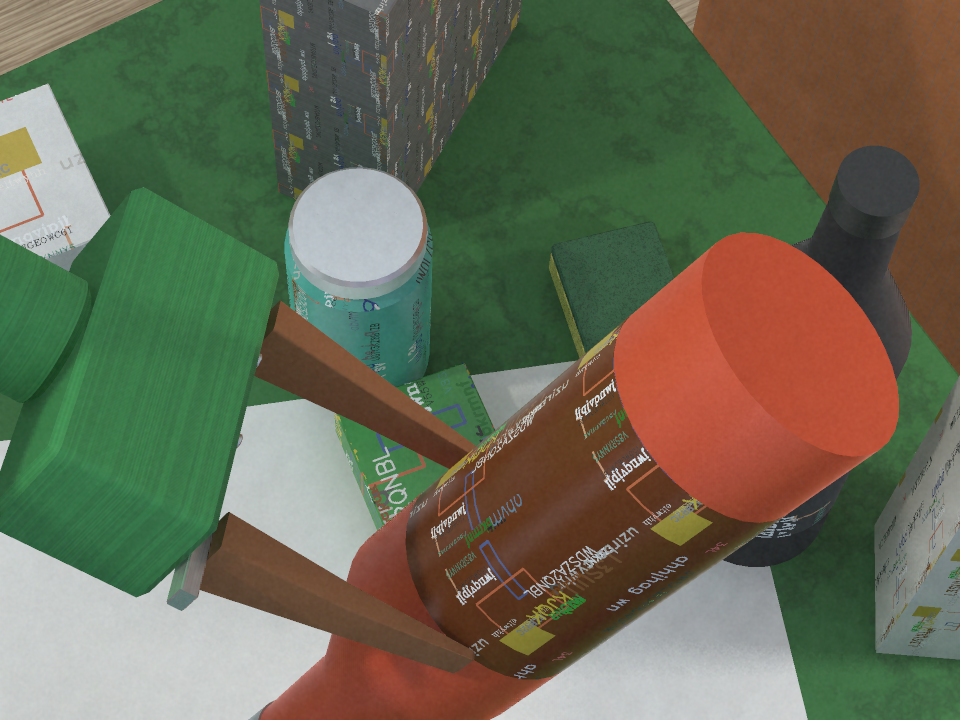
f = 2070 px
Q: Say which is nearer to the lens: the spot at x=778, y=110 or the jar at x=364, y=268. Tell me briefly.
A: The jar at x=364, y=268 is nearer the lens.
Q: what depth is the spot at x=37, y=94 at
Tell me briefly.
A: The spot at x=37, y=94 sits about 103.2 cm away.
Q: What's the camera depth reading for the spot at x=448, y=31? Tell me briefly.
A: Somewhere near 100.8 cm.
Q: Tell me how far into the scene the spot at x=463, y=265 sits, measured from the camera. Tell me briefly.
A: About 107.3 cm.
Q: i need the depth for the spot at x=912, y=368
Tell me briefly.
A: Looks like 105.6 cm.
Q: I'd like the distance from the camera to the spot at x=685, y=529. Tell me briefly.
A: 60.7 cm or so.
Q: distance camera the spot at x=897, y=709
Tell me briefly.
A: Somewhere near 97.7 cm.
